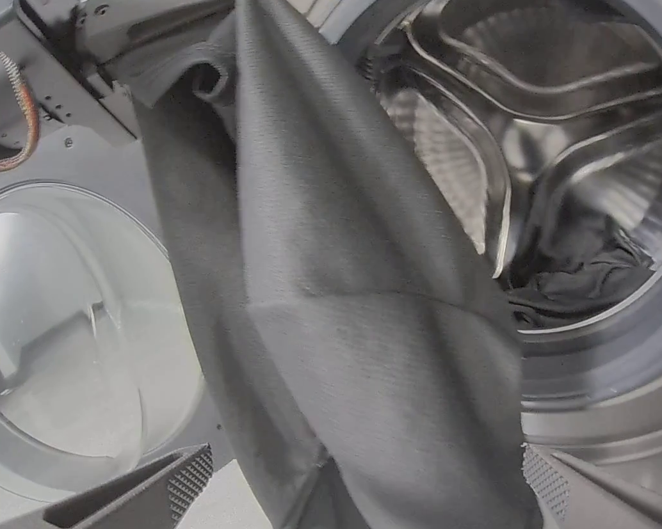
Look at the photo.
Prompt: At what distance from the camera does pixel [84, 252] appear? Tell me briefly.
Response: Depth: 27.1 cm.

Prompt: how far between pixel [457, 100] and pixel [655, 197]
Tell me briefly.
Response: Straight line: 30.2 cm.

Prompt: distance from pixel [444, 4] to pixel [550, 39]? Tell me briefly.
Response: About 15.4 cm.

